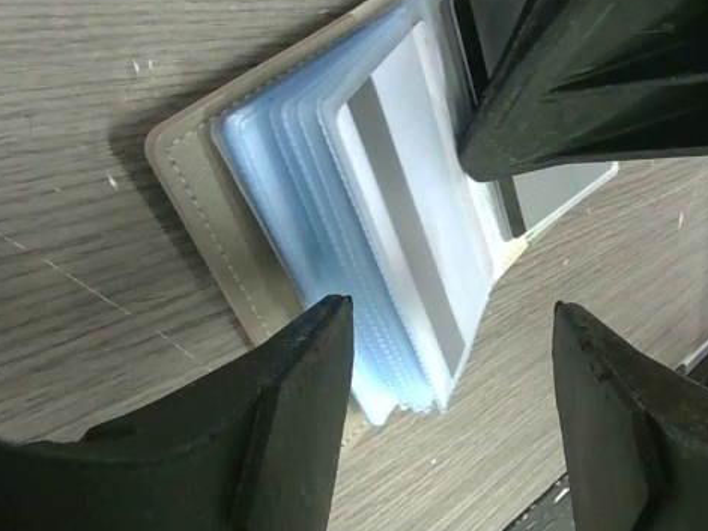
less depth (the point at (98, 74) vs the point at (705, 101)) = The point at (98, 74)
less depth (the point at (355, 507) vs the point at (32, 211)) = The point at (32, 211)
less depth (the point at (169, 528) vs the point at (310, 107)) = The point at (169, 528)
distance from the point at (169, 528) to the point at (705, 101) = 15 centimeters
